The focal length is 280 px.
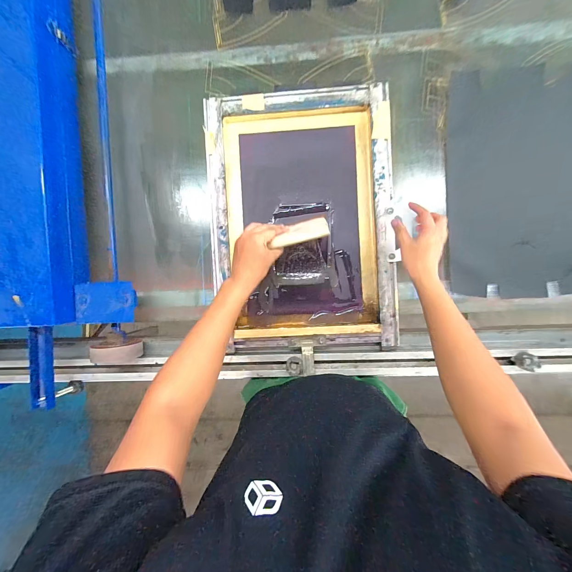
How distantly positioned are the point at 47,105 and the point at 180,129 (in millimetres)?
248

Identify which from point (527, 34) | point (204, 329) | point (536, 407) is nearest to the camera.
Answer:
point (204, 329)

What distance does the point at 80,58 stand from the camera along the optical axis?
57.1 centimetres

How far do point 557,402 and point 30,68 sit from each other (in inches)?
84.78

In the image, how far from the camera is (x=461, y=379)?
38.1 cm

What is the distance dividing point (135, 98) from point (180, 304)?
1.522ft

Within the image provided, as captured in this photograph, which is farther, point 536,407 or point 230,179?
point 536,407

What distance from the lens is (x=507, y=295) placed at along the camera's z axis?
67.1cm

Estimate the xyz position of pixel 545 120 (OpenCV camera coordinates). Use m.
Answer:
(0.534, -0.342, 0.575)

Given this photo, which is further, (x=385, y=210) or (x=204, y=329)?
(x=385, y=210)

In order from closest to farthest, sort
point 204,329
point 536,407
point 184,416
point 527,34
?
point 184,416, point 204,329, point 527,34, point 536,407

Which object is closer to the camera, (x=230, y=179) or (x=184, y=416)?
(x=184, y=416)

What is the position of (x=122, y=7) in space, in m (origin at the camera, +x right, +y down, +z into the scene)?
(-0.341, -0.582, 0.581)

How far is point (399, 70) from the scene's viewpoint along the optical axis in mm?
595

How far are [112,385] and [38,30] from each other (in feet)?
2.475

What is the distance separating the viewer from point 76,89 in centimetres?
57.5

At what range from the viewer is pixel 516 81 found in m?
0.594

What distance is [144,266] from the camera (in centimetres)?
65.5

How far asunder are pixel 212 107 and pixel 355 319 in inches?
21.88

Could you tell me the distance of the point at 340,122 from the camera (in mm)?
605

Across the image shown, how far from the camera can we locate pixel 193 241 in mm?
651

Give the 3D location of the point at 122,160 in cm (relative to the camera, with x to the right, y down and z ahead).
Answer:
(-35.9, -27.6, 61.2)

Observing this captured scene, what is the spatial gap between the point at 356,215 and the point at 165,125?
1.552 ft
